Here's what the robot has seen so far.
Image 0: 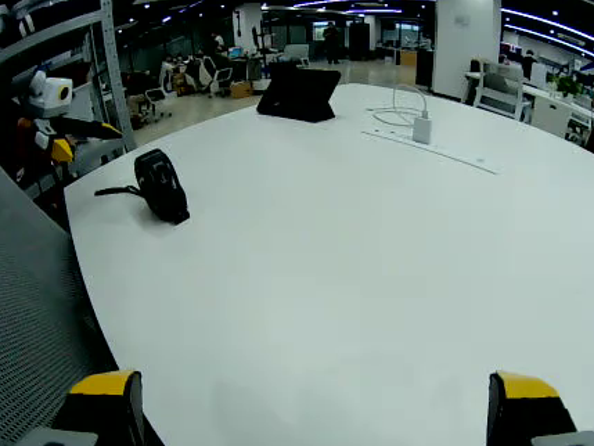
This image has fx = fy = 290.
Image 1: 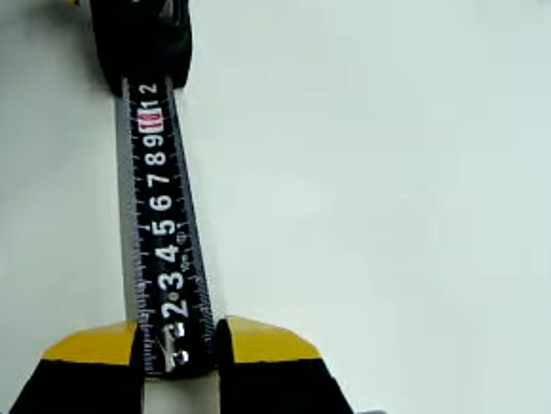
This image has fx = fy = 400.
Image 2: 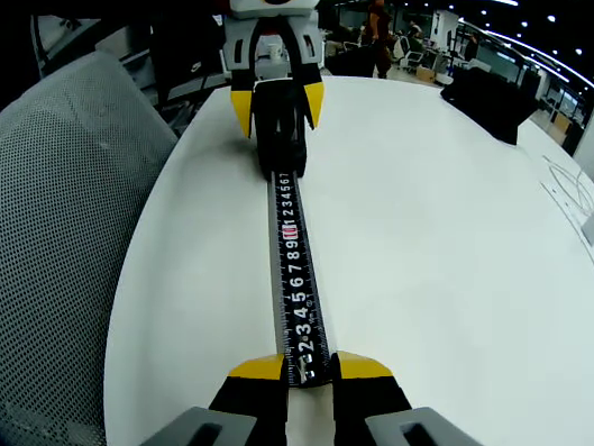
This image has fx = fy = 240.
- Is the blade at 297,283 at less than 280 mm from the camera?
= yep
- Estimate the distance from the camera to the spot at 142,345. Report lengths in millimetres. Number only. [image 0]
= 217
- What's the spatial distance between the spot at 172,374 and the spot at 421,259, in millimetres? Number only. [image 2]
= 191
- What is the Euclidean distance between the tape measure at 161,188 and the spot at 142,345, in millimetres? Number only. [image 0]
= 201
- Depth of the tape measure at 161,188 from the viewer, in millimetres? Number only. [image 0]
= 344
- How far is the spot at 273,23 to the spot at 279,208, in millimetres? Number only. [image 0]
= 6830
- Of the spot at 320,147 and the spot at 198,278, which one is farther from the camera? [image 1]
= spot at 320,147
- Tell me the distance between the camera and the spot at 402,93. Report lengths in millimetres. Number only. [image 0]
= 1025
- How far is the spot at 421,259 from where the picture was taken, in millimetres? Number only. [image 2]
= 161
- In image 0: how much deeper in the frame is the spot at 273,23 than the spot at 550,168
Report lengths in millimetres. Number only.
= 5017
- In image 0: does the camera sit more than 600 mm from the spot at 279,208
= nope
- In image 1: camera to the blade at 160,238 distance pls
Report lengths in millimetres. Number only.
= 136
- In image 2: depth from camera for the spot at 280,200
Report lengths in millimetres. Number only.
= 191
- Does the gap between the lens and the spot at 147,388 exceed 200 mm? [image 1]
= nope
